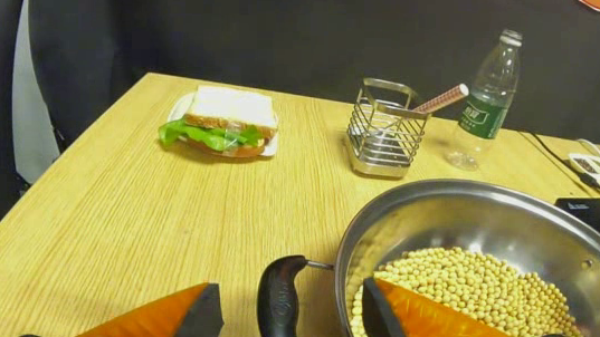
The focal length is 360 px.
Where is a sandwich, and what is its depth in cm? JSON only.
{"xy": [226, 124], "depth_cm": 38.8}
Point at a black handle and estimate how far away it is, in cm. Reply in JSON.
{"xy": [275, 286], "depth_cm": 15.2}
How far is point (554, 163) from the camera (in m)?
0.549
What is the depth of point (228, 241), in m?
0.280
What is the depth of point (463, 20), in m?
0.670
